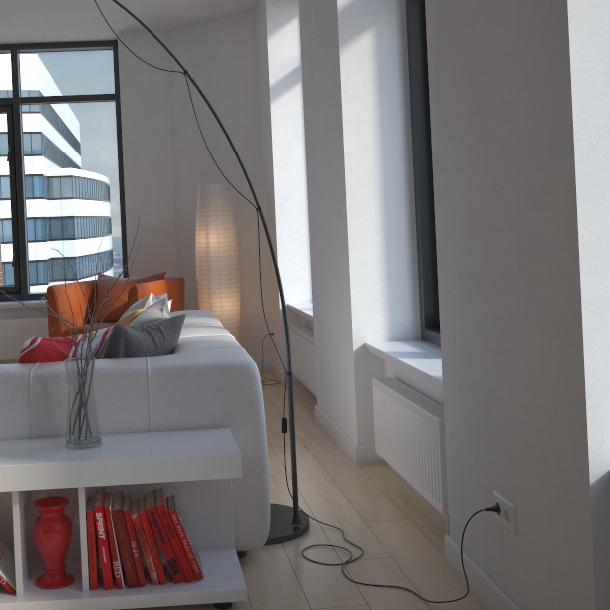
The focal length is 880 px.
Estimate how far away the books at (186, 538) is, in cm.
289.1
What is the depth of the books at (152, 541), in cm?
287.4
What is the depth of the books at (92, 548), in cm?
285.3
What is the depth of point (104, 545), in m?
2.837
